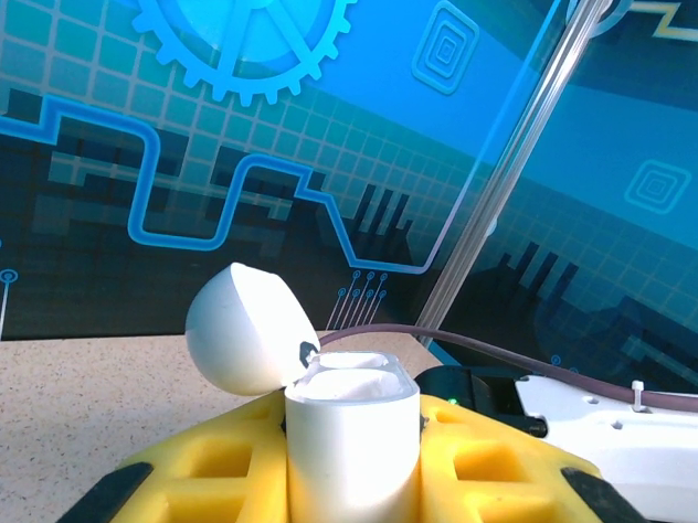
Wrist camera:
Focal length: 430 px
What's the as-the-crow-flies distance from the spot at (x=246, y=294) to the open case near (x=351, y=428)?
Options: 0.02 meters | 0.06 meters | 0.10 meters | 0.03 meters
0.03 meters
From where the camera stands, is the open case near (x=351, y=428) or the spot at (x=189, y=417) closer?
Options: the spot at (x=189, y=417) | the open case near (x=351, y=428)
the open case near (x=351, y=428)
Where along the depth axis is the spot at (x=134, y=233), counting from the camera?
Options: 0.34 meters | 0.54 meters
0.54 meters
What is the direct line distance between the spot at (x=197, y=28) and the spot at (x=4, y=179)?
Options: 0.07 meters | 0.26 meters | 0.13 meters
0.26 meters
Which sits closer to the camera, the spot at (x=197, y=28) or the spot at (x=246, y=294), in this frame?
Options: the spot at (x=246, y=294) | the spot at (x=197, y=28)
the spot at (x=246, y=294)
